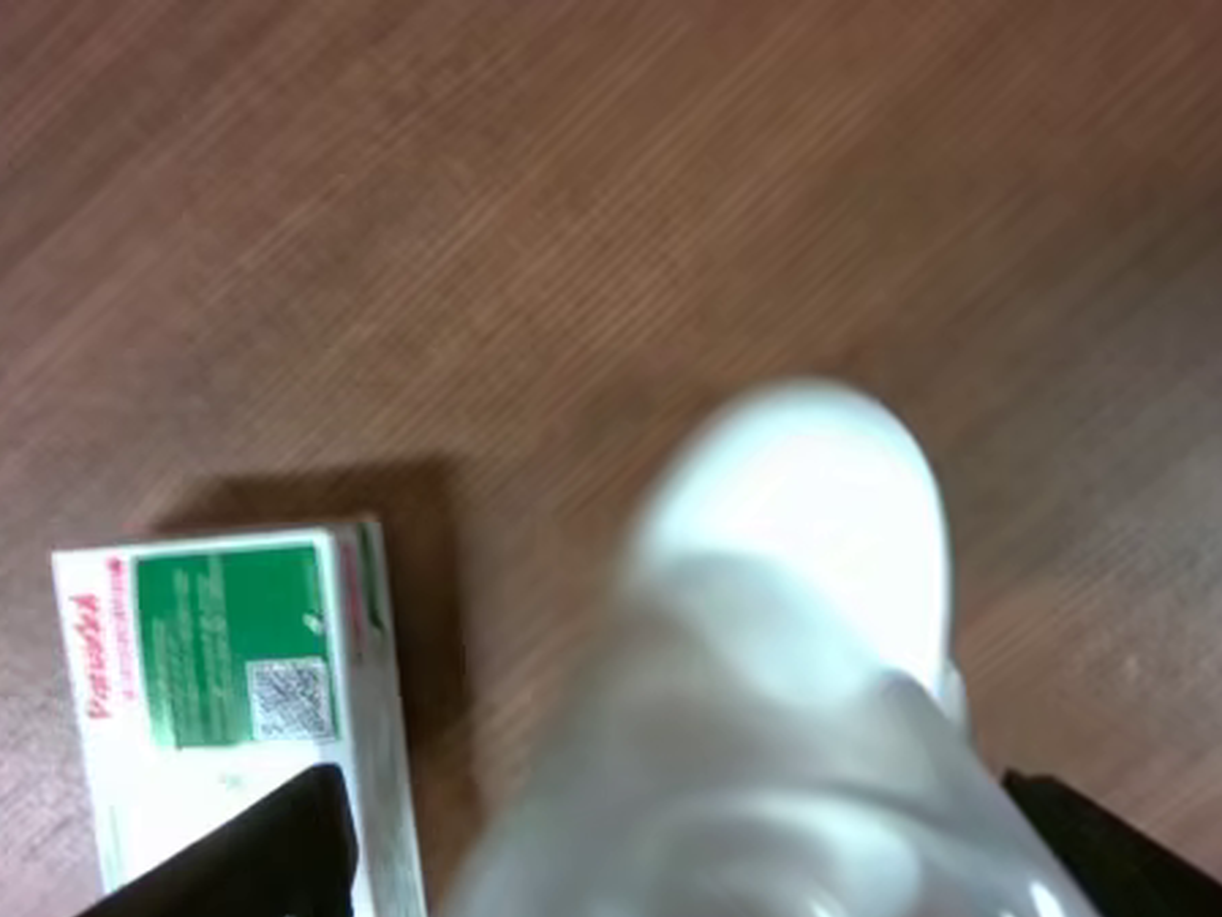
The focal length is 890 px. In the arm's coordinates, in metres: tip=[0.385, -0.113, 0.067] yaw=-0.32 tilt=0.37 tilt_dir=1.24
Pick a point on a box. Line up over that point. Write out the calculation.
Box: pixel (229, 651)
Where the gripper would land: (696, 642)
Offset right in the picture ≈ -0.080 m
Offset up in the picture ≈ 0.004 m
Picture right, in the arm's axes = (cos(yaw), sin(yaw)) = (cos(-0.32), sin(-0.32)) = (0.949, -0.315)
Picture up, in the arm's axes = (-sin(yaw), cos(yaw)) = (0.315, 0.949)
Move = offset right × picture right + offset up × picture up = -0.080 × (0.949, -0.315) + 0.004 × (0.315, 0.949) = (-0.075, 0.029) m
Target = tip + move = (0.385, -0.113) + (-0.075, 0.029) = (0.310, -0.084) m
Distance to move = √((-0.075)² + 0.029²) = 0.080 m
Lined up before moving (within 0.02 m)? 0.080 ≥ 0.02, so no
